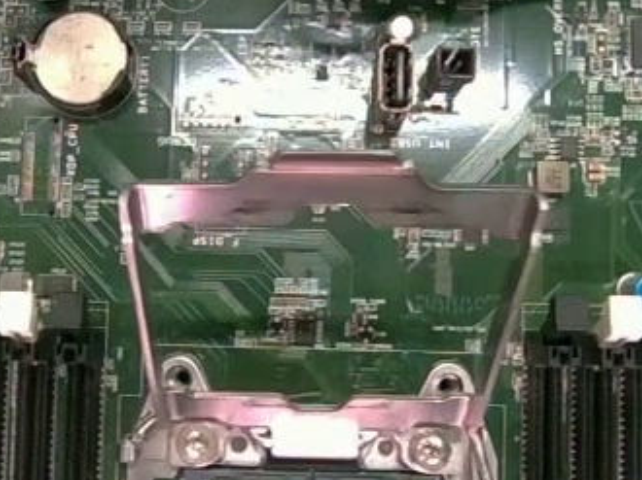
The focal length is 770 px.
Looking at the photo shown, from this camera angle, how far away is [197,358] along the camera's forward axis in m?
0.158

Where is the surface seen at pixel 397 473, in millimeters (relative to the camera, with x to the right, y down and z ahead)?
(15, 47, 154)

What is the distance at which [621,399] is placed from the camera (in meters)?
0.157

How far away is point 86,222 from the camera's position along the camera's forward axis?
0.161 meters

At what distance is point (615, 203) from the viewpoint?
167 mm

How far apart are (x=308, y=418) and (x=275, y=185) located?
0.057 meters

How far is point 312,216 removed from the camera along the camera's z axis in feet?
0.539

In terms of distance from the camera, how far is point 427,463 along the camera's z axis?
0.501ft

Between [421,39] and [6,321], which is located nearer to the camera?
[6,321]

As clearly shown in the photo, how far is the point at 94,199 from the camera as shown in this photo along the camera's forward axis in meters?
0.162

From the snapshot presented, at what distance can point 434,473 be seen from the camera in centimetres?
15.3

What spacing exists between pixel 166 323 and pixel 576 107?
99 mm

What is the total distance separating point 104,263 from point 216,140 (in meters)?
0.035

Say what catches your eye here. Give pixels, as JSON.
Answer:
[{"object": "thin silver frame-shaped cpu cover", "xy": [329, 195]}]

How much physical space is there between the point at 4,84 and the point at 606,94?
0.129 meters

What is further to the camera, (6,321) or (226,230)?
(226,230)

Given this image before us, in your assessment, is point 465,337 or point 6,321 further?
point 465,337

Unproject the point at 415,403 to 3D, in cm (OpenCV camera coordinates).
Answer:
(1.8, 3.2, 15.1)
